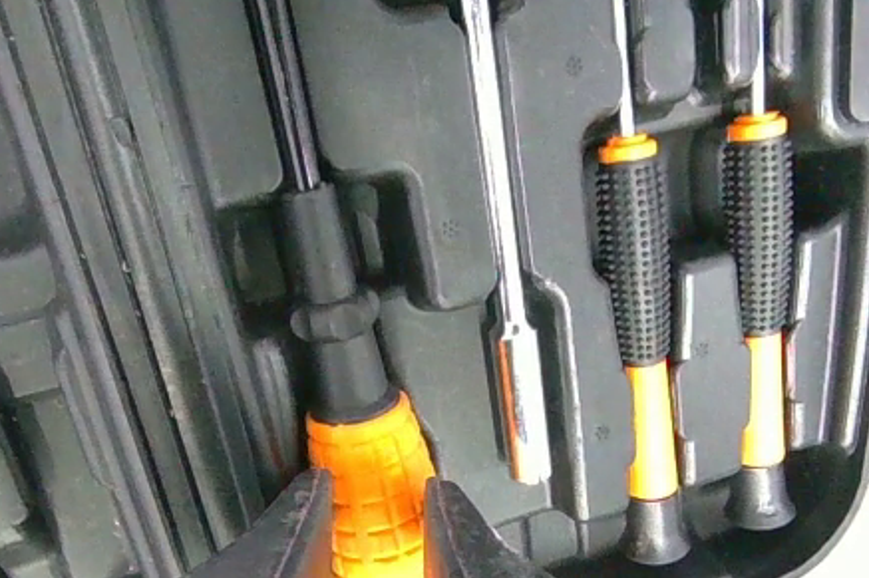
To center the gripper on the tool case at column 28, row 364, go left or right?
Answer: left
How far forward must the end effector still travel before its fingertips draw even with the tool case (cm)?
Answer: 0.5
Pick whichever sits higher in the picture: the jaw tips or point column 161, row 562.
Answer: the jaw tips
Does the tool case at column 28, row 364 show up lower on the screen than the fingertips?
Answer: no
